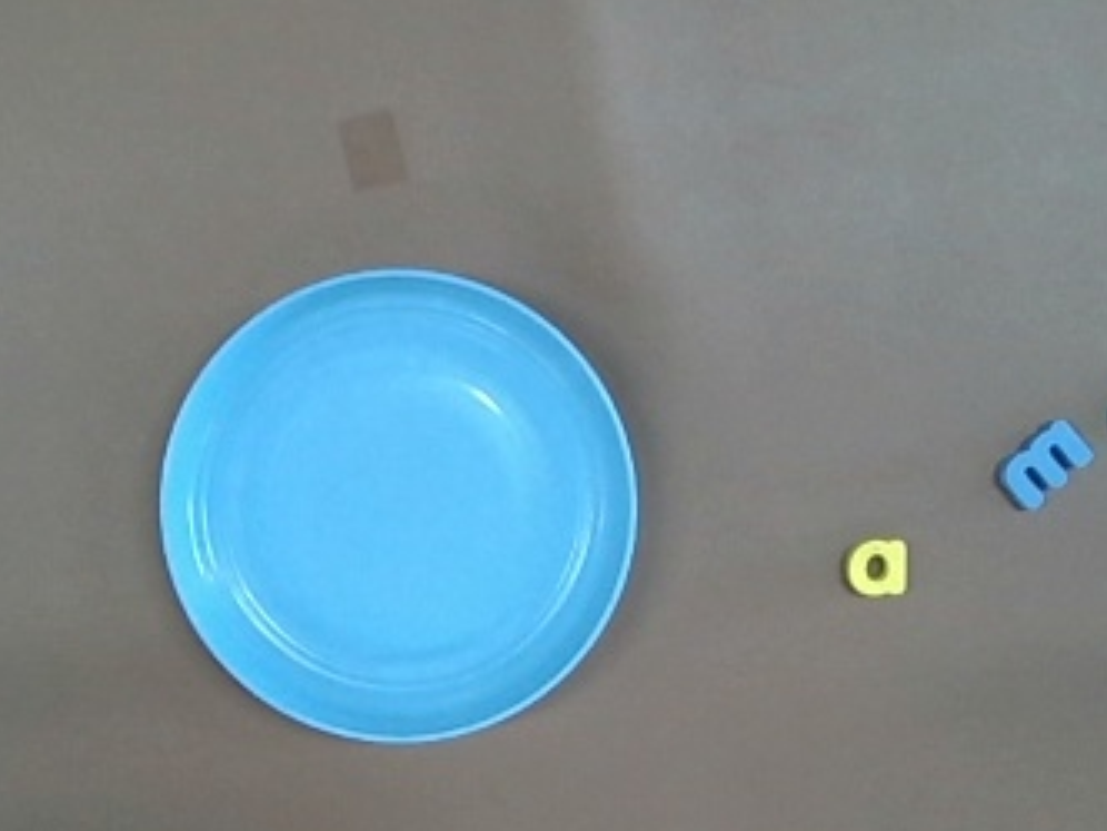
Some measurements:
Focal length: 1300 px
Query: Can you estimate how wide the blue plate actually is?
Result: approx. 19.8 cm
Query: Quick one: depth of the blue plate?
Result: approx. 55.6 cm
